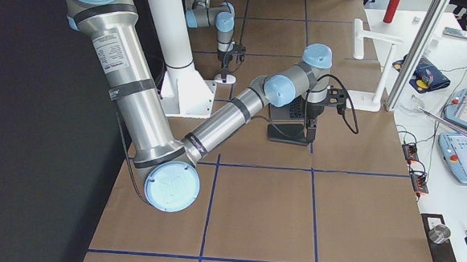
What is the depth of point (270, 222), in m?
1.098
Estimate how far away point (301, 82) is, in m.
0.758
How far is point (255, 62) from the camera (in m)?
1.661
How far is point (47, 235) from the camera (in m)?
0.962
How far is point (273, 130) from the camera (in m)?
1.351
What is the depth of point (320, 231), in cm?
108.2
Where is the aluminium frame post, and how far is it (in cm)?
(440, 0), 102.1 cm
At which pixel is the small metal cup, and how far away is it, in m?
(440, 233), 1.082 m
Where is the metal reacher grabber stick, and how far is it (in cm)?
(415, 104), 161.8 cm
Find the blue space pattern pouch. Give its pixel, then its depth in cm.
(426, 77), 171.5 cm
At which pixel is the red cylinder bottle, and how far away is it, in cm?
(395, 0), 200.9 cm
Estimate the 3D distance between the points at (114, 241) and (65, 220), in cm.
19.0
